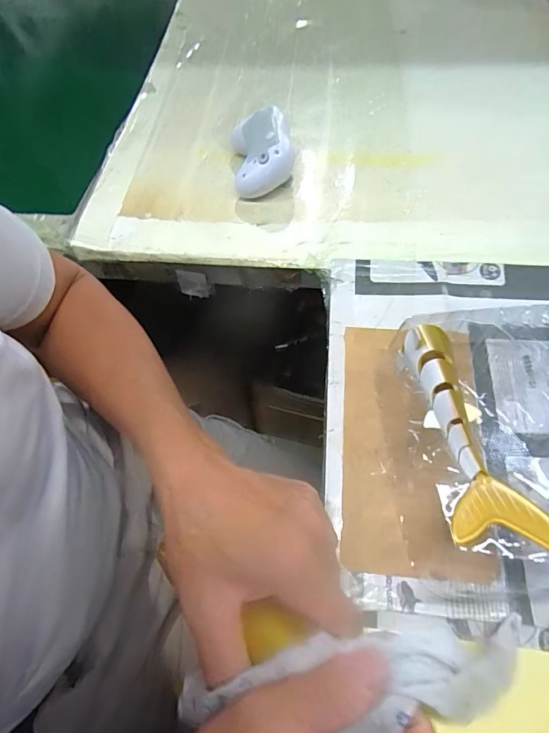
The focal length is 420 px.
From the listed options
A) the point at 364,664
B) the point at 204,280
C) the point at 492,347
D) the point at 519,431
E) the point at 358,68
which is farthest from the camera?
the point at 358,68

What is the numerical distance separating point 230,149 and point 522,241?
1.185 feet

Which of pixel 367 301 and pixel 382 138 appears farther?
pixel 382 138

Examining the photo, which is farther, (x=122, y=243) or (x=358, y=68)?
(x=358, y=68)

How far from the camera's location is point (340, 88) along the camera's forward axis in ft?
1.970

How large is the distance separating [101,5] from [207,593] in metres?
1.068

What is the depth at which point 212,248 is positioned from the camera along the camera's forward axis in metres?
0.448

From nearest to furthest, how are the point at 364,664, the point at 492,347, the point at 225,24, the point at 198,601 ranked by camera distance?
1. the point at 364,664
2. the point at 198,601
3. the point at 492,347
4. the point at 225,24

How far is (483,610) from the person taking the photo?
289 millimetres

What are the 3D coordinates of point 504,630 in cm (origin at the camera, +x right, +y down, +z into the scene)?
(15.4, 17.6, 28.4)

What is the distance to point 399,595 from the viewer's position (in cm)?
29.8

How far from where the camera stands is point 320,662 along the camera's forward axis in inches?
8.34

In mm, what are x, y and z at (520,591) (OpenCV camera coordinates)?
(171, 156, 295)

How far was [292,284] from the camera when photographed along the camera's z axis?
48.5cm

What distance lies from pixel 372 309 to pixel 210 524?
0.867 feet

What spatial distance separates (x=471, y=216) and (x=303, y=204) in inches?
7.19

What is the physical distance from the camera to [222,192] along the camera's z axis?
0.496 meters

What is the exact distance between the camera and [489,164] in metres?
0.490

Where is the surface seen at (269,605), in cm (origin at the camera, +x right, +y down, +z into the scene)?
(-0.3, 14.1, 25.1)

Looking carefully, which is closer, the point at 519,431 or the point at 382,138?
the point at 519,431

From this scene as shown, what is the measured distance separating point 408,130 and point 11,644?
0.617m

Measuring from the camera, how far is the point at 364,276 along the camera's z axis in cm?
42.7

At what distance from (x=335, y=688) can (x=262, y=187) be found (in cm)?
44.7
